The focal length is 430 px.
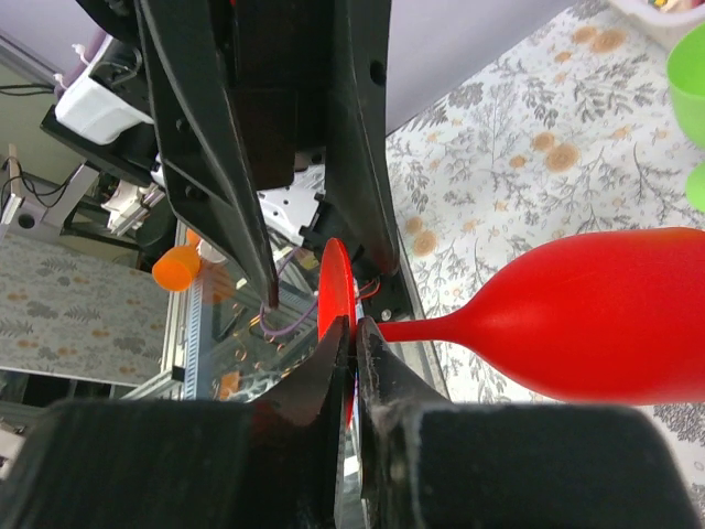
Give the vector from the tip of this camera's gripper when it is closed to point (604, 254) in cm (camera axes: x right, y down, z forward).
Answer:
(9.6, -2.5, 1.5)

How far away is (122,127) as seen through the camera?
405mm

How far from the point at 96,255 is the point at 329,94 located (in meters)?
2.576

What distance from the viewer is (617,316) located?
0.160 metres

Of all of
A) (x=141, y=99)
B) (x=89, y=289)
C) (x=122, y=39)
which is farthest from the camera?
(x=89, y=289)

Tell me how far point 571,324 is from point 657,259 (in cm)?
4.1

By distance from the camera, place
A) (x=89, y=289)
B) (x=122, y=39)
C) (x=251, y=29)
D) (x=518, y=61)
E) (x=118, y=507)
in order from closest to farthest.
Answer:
(x=118, y=507), (x=251, y=29), (x=122, y=39), (x=518, y=61), (x=89, y=289)

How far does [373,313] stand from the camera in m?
0.595

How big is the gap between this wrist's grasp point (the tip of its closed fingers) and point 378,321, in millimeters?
441

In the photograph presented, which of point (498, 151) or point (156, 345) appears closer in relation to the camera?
point (498, 151)

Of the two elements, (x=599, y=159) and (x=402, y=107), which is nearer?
(x=599, y=159)

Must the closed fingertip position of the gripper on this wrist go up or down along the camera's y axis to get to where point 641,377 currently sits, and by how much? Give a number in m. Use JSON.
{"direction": "down", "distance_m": 0.023}

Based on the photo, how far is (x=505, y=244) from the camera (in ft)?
1.727

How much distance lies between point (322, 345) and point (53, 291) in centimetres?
240.6

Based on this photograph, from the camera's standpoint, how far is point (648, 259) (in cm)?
16.2

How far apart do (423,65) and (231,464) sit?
2.595 feet

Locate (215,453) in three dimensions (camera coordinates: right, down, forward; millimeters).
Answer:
(-11, 14, 32)

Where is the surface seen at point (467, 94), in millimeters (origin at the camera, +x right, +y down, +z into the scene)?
(176, -277, 678)

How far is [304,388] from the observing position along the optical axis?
85 millimetres

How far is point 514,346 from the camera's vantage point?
0.170 metres

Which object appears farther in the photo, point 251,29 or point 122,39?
point 122,39

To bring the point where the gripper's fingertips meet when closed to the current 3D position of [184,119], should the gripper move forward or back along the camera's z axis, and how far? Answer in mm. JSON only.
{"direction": "forward", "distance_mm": 20}

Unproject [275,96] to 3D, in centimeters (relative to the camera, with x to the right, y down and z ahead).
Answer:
(-3.5, -7.4, 18.4)

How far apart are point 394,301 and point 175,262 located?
0.537 m

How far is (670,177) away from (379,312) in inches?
14.29

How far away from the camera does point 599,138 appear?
20.02 inches

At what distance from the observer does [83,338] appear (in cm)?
200.6
